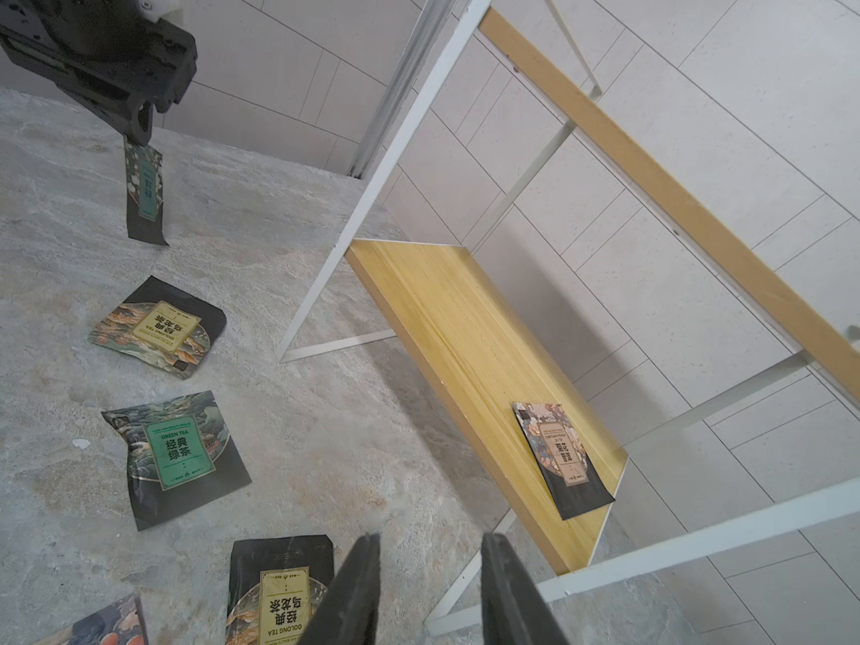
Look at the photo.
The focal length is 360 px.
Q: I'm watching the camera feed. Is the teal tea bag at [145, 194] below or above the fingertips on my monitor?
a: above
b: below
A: a: above
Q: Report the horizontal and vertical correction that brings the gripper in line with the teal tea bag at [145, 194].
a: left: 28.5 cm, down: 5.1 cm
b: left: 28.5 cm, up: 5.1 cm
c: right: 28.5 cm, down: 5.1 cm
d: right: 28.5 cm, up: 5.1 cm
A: b: left: 28.5 cm, up: 5.1 cm
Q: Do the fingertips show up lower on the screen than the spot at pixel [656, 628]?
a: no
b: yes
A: a: no
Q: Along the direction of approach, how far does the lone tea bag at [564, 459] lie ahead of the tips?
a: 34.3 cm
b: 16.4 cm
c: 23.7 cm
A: b: 16.4 cm
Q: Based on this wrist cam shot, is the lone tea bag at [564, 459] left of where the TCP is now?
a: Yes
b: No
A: b: No
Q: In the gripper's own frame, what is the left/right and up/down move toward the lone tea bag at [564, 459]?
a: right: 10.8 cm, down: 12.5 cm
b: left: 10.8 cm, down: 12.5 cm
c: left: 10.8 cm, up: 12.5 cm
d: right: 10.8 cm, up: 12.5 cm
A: a: right: 10.8 cm, down: 12.5 cm
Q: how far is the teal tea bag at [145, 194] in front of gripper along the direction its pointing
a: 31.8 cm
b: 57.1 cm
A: a: 31.8 cm
